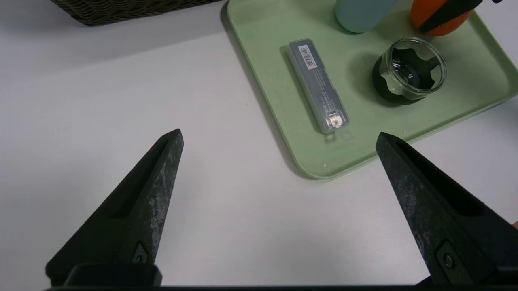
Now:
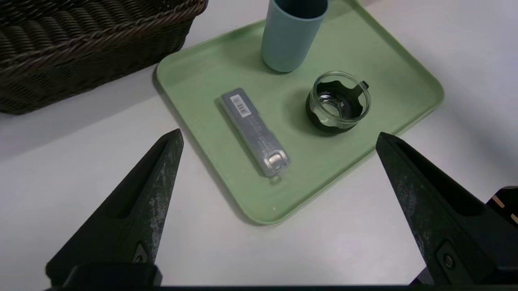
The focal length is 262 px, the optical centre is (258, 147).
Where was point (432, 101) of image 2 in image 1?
[505, 93]
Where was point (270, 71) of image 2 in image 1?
[341, 29]
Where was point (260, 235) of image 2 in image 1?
[307, 188]
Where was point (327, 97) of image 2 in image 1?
[396, 66]
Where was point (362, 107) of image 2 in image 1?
[434, 81]
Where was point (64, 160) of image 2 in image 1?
[129, 78]
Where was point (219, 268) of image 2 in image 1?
[264, 210]
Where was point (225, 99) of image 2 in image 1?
[293, 47]
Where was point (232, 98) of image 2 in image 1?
[300, 48]
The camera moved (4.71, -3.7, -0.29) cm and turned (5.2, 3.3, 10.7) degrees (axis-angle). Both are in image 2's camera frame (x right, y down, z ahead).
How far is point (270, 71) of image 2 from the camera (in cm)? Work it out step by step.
Same point in image 1: (341, 29)
Lens distortion: small
With the camera's turn undone = (341, 29) rotated by (-5.2, -3.3, -10.7) degrees = (302, 47)
Parallax in x = 302 - 270 = 32 px
Pixels from centre = 302 - 258 = 44 px
Depth = (focal length * move right - pixels from centre * move ahead) / parallax = (262 * 4.71 - 44 * (-0.29)) / 32 = (1234.02 - (-12.76)) / 32 = 1246.78 / 32 = 39.0 cm
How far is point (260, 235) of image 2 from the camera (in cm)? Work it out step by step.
Same point in image 1: (307, 188)
Lens distortion: small
With the camera's turn undone = (307, 188) rotated by (-5.2, -3.3, -10.7) degrees = (301, 204)
Parallax in x = 301 - 260 = 41 px
Pixels from centre = 301 - 258 = 43 px
Depth = (focal length * move right - pixels from centre * move ahead) / parallax = (262 * 4.71 - 43 * (-0.29)) / 41 = (1234.02 - (-12.47)) / 41 = 1246.49 / 41 = 30.4 cm
